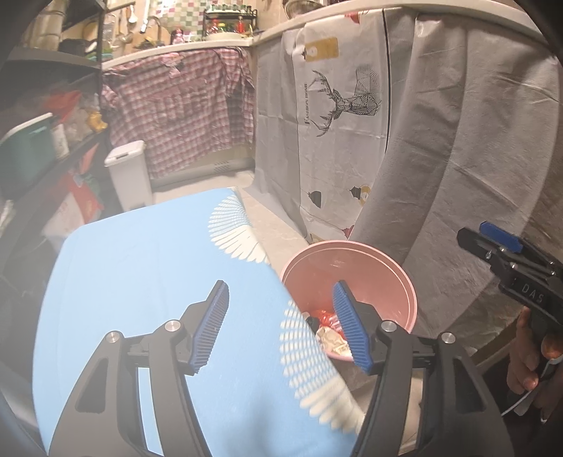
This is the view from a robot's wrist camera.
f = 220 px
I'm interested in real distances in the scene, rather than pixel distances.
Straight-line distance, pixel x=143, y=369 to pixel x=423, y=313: 52 centimeters.
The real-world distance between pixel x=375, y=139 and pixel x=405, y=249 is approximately 26 centimeters.
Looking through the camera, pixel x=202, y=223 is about 41 centimeters away.
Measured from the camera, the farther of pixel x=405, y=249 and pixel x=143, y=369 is pixel x=405, y=249.
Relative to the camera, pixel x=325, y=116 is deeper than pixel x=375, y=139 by 7 centimeters.
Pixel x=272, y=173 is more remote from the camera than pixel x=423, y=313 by 64 centimeters.
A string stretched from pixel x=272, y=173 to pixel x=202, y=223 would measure 66 centimeters.
